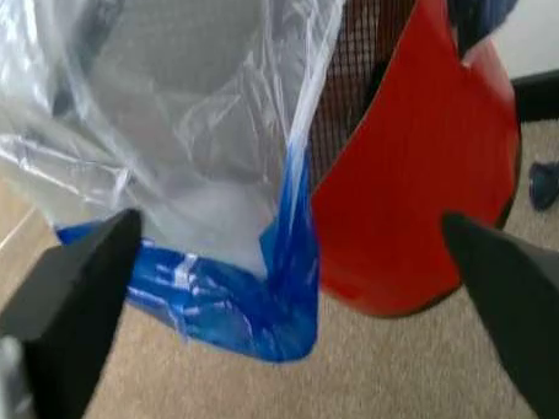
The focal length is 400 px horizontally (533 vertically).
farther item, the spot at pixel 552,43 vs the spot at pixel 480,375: spot at pixel 552,43
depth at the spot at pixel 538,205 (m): 0.461
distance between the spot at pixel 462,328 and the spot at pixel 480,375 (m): 0.044
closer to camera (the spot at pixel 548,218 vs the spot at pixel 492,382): spot at pixel 492,382
